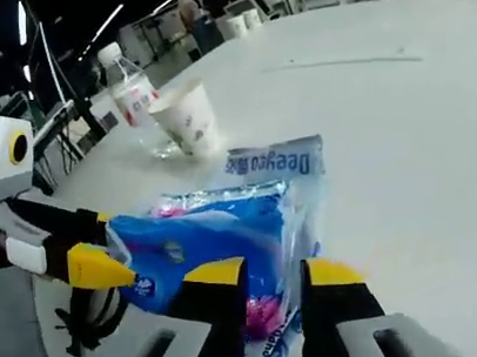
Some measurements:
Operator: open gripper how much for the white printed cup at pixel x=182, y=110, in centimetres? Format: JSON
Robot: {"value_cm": 5.7}
